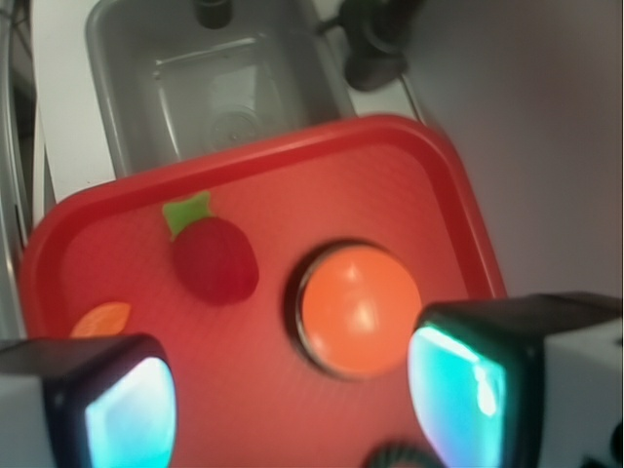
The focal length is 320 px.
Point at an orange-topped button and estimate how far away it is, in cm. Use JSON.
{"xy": [359, 307], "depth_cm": 17.8}
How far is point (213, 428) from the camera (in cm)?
19.4
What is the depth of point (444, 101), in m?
0.225
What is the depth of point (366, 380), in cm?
20.8
